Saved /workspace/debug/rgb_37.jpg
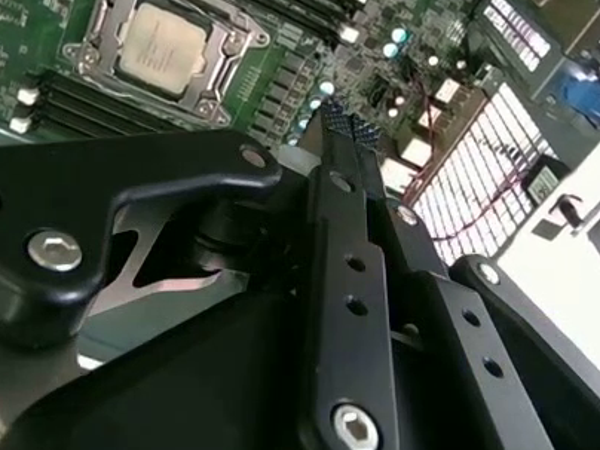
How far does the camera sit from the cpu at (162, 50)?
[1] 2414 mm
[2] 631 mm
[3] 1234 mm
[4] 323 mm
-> 4
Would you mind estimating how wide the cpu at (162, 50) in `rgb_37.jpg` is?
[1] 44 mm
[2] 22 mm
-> 1
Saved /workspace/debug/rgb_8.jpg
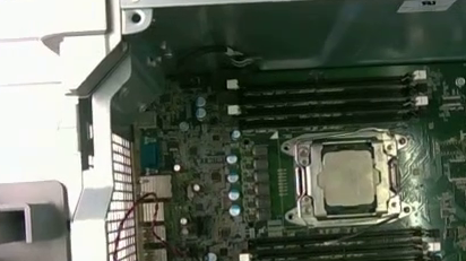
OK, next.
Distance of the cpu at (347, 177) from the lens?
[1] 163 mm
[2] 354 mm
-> 2
